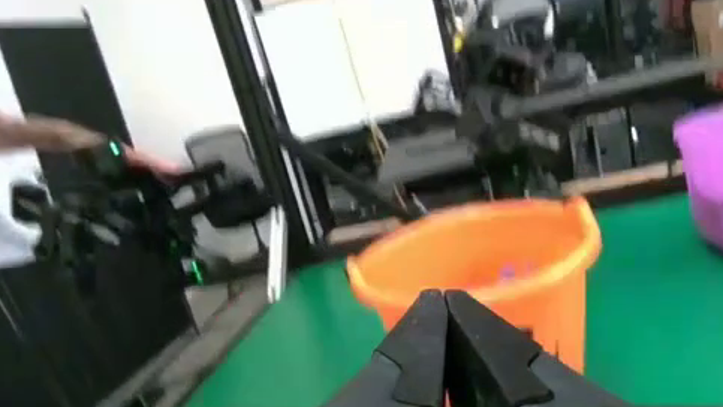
Prompt: distance from point (288, 14) to point (297, 332) (m)?
Response: 3.20 meters.

Prompt: distance from point (339, 292) to point (309, 370) (m)?
Response: 0.19 meters.

Prompt: distance from point (81, 69) to point (160, 44) (m)?
Response: 0.50 meters.

Prompt: Depth of point (160, 44) from the viewer (m)?
Response: 2.96 meters.

Prompt: Find the distance between point (59, 72) and the camera. Report lengths in m.
Response: 2.49 meters.

Prompt: What is the depth value of point (297, 332) (m)?
Response: 0.59 meters.

Prompt: What's the range from the camera to point (81, 69) (m)?
Response: 2.61 meters.

